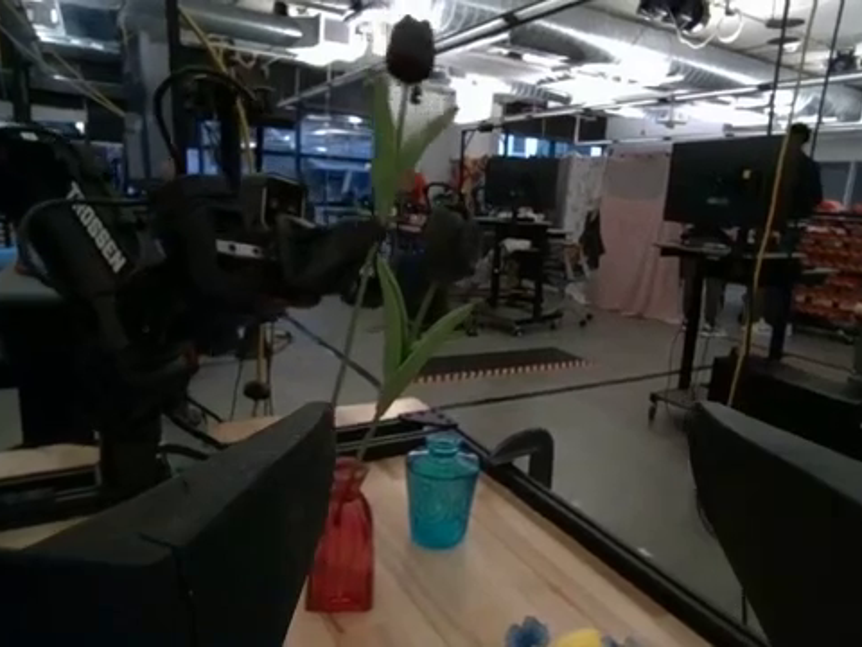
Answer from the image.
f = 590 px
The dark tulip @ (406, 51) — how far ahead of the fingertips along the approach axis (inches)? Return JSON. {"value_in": 14.2}
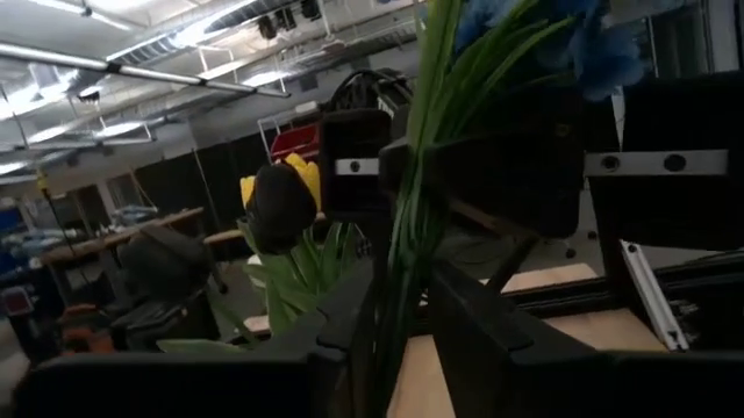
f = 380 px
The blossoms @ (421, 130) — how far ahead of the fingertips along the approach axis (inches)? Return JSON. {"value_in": 1.0}
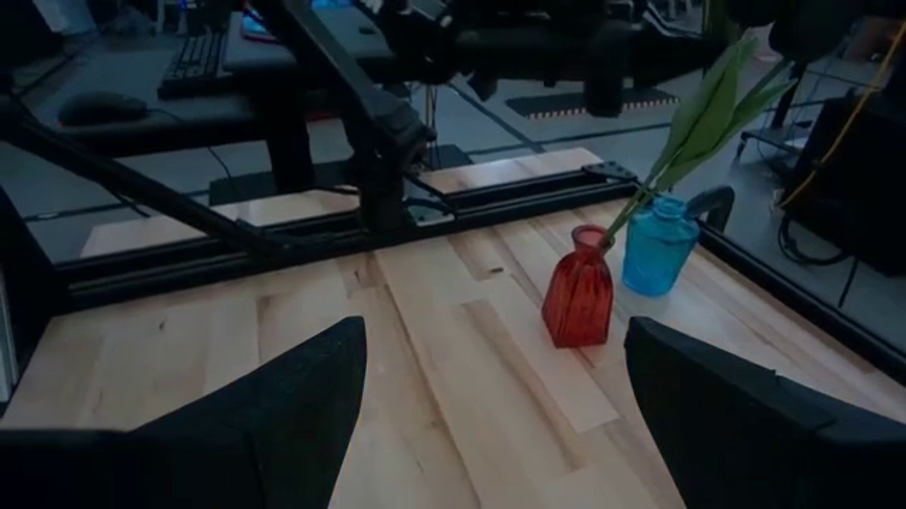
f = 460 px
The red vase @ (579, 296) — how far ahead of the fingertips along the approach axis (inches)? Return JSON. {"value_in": 10.9}
